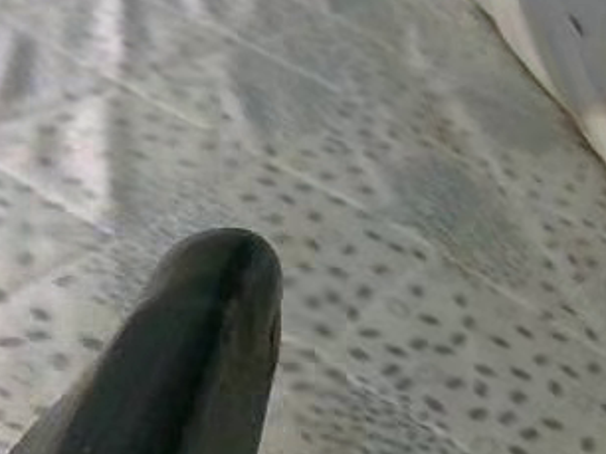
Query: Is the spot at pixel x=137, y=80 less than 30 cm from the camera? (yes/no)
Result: No
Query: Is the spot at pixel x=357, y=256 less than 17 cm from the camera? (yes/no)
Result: No
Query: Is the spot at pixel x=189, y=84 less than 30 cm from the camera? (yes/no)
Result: No
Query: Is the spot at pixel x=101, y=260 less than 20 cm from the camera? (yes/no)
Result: No
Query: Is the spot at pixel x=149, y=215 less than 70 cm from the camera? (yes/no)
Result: Yes
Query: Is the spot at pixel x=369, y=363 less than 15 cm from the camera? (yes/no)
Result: No
